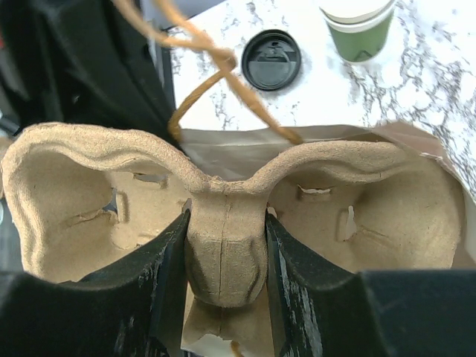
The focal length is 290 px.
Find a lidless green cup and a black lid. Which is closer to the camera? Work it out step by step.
Lidless green cup: at (358, 24), depth ≈ 31.8 cm
Black lid: at (271, 53), depth ≈ 45.9 cm
Depths: 31.8 < 45.9
Answer: lidless green cup
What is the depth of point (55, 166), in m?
0.13
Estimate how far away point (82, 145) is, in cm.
11.6
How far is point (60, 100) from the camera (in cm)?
13.7
